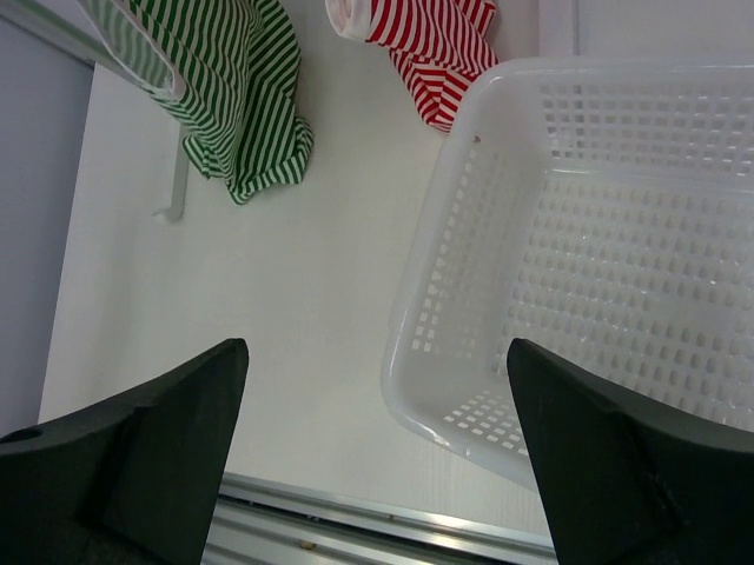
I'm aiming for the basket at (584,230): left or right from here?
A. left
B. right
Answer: B
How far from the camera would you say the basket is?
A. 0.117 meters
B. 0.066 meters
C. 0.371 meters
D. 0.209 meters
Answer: C
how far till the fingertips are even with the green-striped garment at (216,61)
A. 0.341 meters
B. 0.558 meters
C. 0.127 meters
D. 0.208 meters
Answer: A
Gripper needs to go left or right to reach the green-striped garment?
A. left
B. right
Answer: A
